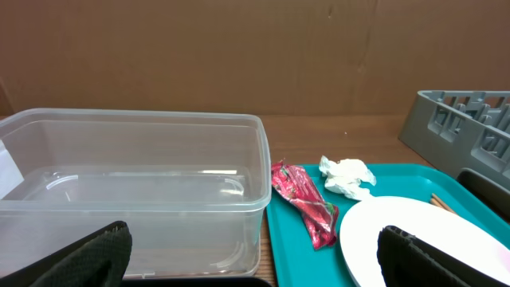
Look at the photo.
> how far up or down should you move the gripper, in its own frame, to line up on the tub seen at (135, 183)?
5.7 inches down
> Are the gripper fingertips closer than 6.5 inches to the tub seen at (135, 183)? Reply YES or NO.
NO
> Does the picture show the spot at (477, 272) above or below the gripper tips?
below
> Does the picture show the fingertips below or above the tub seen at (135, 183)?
below
